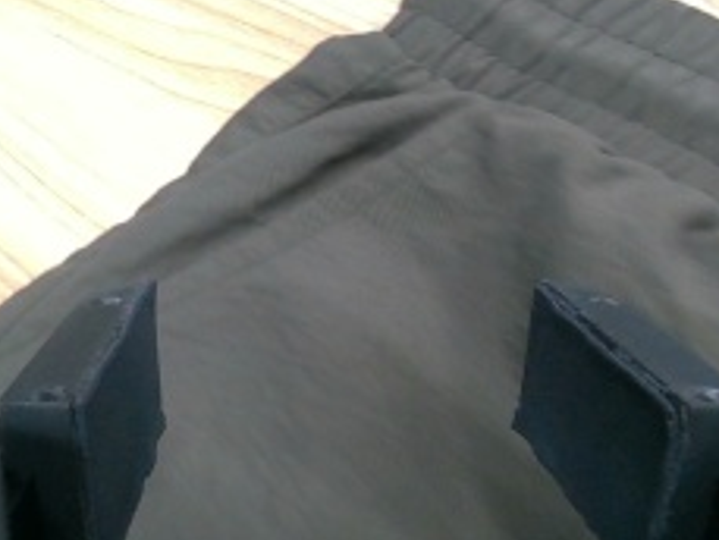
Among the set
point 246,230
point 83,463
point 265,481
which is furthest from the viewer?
point 246,230

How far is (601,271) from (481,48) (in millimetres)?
78

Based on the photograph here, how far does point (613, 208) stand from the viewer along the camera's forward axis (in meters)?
0.167

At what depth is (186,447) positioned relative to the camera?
143 millimetres

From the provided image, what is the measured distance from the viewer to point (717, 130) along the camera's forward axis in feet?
0.582

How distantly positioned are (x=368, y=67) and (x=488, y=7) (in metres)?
0.040

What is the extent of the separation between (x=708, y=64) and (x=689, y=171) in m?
0.037

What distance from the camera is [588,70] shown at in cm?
19.0

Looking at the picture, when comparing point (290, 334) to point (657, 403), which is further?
point (290, 334)

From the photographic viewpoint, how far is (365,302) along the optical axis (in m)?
0.159

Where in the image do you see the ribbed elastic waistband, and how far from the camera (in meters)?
(692,70), 0.190 meters

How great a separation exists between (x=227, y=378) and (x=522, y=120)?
100 mm

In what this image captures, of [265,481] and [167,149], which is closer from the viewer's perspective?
[265,481]

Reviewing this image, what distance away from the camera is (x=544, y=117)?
0.602 feet

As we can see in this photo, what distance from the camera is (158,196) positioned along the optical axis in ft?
0.580

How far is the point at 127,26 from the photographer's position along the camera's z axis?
0.213 m

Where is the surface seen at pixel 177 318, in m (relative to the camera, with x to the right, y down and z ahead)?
(-0.043, 0.012, 0.159)

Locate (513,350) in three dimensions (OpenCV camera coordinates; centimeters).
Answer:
(3.2, 1.7, 15.0)
